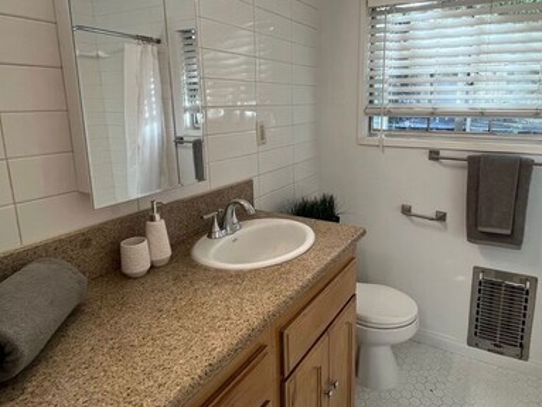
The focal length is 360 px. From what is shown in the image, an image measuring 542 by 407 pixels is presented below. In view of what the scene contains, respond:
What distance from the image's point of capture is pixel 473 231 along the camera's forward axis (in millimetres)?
1659

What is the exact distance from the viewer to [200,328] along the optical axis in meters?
0.85

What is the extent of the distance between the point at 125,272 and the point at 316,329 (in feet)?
1.90

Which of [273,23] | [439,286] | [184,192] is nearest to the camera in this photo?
[184,192]

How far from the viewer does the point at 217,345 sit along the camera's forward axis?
78 cm

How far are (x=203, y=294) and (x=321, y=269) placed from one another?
1.10ft

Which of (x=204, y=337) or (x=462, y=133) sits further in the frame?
(x=462, y=133)

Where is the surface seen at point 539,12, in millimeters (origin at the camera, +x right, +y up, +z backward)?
(1184, 843, -1377)

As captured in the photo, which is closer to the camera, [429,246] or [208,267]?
[208,267]

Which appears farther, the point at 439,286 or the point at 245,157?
the point at 439,286

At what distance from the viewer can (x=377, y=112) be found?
188cm

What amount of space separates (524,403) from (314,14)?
220cm

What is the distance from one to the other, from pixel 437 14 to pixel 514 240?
115 centimetres

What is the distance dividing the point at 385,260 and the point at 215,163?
3.85 feet

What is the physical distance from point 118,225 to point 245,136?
2.11 ft

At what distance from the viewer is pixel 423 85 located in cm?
173

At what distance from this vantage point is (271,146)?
1718 mm

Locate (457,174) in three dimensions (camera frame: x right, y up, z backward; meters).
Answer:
(0.95, 0.15, -1.71)

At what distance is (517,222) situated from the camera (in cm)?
154

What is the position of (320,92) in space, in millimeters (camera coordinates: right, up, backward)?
(298, 648, -2016)

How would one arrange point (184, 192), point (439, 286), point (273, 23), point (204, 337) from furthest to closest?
point (439, 286) → point (273, 23) → point (184, 192) → point (204, 337)

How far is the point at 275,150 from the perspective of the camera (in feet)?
5.75

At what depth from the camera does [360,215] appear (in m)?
2.06
